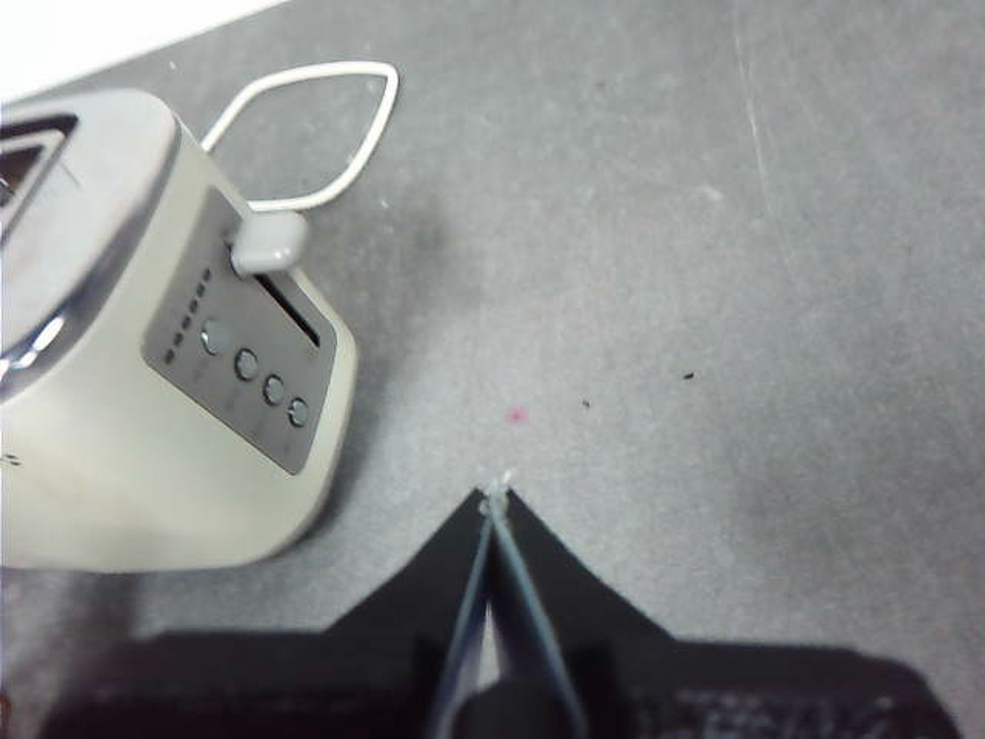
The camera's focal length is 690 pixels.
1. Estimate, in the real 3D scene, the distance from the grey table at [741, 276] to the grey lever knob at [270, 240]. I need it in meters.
Approximately 0.234 meters.
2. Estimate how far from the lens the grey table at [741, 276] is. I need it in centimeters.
About 36.4 centimeters from the camera.
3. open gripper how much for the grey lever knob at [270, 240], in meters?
I'd put it at 0.031 meters.
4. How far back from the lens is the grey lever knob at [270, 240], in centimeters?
28.0 centimeters, roughly.
